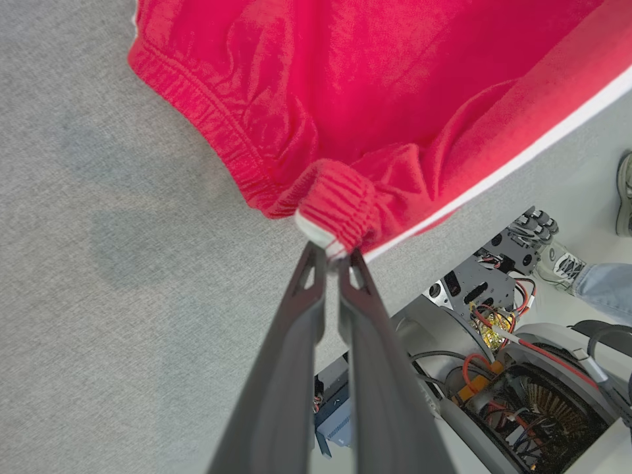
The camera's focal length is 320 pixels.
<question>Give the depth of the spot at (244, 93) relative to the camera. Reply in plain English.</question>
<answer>Looking through the camera, the spot at (244, 93) is about 16.4 cm away.</answer>
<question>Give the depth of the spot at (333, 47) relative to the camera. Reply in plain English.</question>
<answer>Looking through the camera, the spot at (333, 47) is about 17.1 cm away.</answer>
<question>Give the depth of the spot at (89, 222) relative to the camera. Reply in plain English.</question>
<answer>Looking through the camera, the spot at (89, 222) is about 16.9 cm away.</answer>
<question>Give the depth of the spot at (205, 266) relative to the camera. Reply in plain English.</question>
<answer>Looking through the camera, the spot at (205, 266) is about 19.9 cm away.</answer>
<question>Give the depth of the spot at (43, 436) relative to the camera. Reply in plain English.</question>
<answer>Looking through the camera, the spot at (43, 436) is about 20.3 cm away.</answer>
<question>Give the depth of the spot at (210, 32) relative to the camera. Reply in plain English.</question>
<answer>Looking through the camera, the spot at (210, 32) is about 15.4 cm away.</answer>
